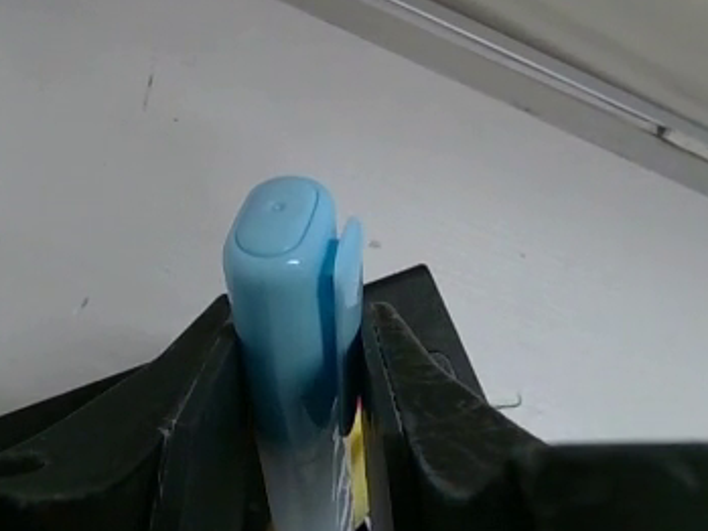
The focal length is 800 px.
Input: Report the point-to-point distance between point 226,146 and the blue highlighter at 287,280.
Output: approximately 220 millimeters
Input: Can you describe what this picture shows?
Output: A black gripper holds an upright pen-like object with a light blue cap and a clip, above a pale, lightly marked surface.
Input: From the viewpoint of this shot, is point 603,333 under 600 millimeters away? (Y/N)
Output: Y
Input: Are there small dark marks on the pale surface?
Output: Yes, a few.
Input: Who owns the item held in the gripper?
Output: I can't tell who owns it from the photo.
